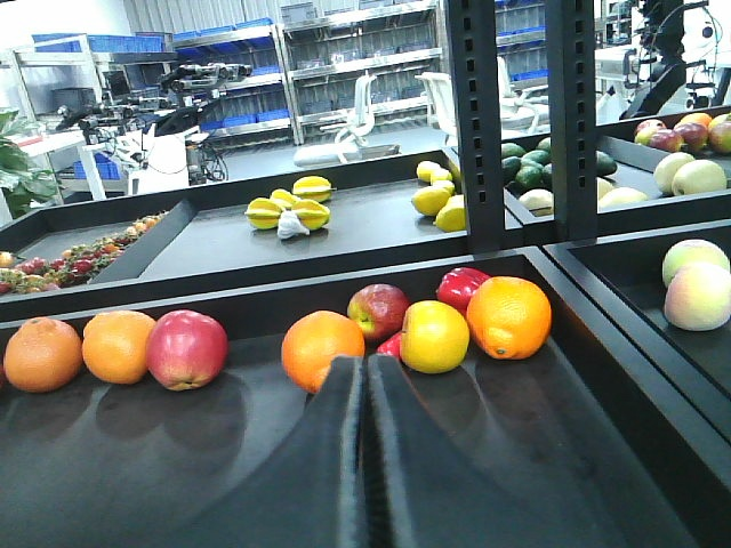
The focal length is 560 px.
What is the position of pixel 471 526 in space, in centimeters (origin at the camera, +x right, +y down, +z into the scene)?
(1.2, 2.9, 6.1)

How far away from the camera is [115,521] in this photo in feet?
1.67

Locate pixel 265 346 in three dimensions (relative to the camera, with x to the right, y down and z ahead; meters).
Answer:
(-0.134, 0.125, 0.782)

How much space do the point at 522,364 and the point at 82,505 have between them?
1.530 feet

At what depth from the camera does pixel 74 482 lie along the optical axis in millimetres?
568

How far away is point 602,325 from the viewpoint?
22.17 inches

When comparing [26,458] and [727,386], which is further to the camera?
[26,458]

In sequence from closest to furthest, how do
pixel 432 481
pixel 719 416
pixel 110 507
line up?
pixel 432 481
pixel 719 416
pixel 110 507

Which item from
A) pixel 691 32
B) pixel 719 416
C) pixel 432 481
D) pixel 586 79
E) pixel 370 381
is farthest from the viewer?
pixel 691 32

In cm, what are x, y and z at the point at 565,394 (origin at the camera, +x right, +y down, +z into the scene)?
(20.6, 14.0, 57.7)

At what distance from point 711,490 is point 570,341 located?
0.834ft

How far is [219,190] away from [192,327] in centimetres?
94.0

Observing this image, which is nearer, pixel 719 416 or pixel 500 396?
pixel 719 416

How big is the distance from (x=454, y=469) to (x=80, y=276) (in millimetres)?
1234

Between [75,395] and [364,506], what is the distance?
731 mm

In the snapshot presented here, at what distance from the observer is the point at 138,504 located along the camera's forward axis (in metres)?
0.52

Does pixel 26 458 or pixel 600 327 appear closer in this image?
pixel 600 327

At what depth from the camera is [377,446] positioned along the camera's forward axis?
3.53 inches

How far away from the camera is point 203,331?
681 millimetres

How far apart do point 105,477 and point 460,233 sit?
0.58 m

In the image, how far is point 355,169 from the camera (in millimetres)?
1543

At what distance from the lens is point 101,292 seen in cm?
90.2

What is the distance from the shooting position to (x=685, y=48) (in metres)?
2.16
